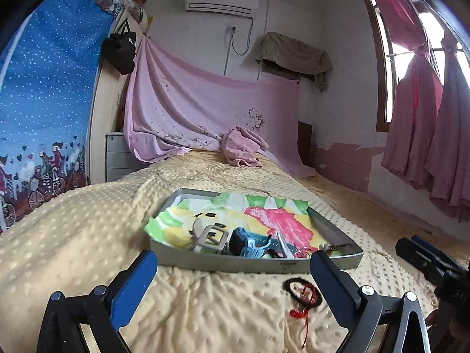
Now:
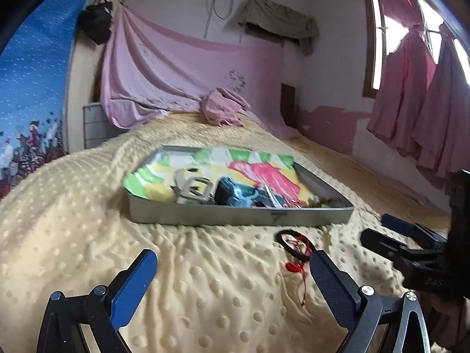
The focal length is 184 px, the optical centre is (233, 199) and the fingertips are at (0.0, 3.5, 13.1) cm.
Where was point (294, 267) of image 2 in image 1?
[298, 314]
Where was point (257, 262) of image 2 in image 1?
[264, 309]
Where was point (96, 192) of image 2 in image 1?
[118, 231]
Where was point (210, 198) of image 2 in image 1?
[225, 246]
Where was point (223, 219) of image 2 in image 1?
[236, 268]
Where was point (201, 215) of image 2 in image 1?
[216, 263]
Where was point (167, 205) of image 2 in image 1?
[185, 253]
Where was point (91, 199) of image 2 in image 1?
[112, 237]
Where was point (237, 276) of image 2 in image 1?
[245, 320]
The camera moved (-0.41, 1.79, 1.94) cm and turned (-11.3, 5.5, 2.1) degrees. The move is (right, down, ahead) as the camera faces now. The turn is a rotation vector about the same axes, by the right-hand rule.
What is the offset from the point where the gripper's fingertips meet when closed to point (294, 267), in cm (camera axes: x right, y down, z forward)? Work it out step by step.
Match in image 1: (298, 314)
Lens distortion: too large to triangulate
Depth by eye ≈ 17.0 cm
Right of the camera ≈ 6.1 cm
Down from the camera ≈ 6.9 cm
From the fingertips = (right, down, depth) − fingertips = (6.1, 6.9, 17.0) − (0.0, 3.5, 13.1) = (6.1, 3.4, 3.9) cm
Is that point where the fingertips would close? no
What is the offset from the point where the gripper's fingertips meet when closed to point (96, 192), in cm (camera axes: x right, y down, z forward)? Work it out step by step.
Match in image 1: (118, 231)
Lens distortion: too large to triangulate
Depth by eye ≈ 20.8 cm
Right of the camera ≈ -19.4 cm
Down from the camera ≈ -0.9 cm
From the fingertips = (right, down, depth) − fingertips = (-19.4, -0.9, 20.8) − (0.0, 3.5, 13.1) = (-19.4, -4.4, 7.7) cm
Is that point where the fingertips would close? no
